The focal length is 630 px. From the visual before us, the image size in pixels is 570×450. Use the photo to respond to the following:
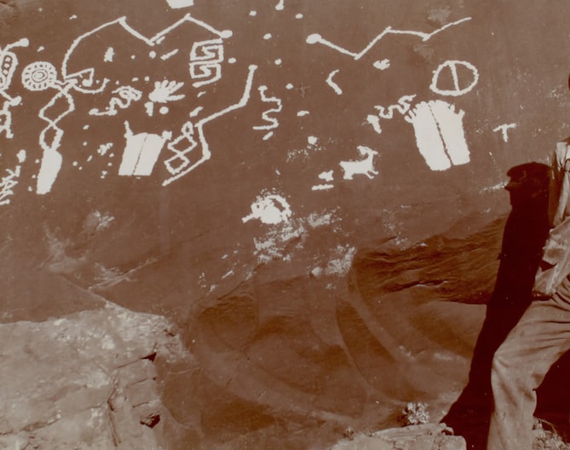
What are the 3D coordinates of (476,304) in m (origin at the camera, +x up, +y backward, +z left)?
(-0.41, -3.24, -0.98)

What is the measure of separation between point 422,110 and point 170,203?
141 centimetres

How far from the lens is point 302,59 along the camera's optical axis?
350cm

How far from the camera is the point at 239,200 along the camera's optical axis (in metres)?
3.27

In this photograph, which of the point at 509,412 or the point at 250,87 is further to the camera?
the point at 250,87

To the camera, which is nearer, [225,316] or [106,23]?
[225,316]

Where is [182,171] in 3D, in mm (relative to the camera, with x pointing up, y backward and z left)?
(285, -3365, 547)

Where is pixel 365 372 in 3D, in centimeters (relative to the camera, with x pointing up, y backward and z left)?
(-74, -320, -40)

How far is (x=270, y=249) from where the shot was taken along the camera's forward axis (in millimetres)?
3184

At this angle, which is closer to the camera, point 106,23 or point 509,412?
point 509,412

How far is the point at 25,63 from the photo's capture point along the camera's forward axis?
12.4 feet

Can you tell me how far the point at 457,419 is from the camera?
3.22 metres

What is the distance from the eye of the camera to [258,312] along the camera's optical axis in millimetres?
3162

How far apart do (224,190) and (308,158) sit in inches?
18.5

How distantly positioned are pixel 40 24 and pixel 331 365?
8.84 ft

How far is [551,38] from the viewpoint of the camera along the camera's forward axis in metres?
3.33

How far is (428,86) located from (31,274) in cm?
231

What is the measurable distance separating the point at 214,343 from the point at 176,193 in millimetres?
807

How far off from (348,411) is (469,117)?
163 centimetres

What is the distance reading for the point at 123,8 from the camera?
12.5ft

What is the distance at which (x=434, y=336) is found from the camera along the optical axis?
324cm
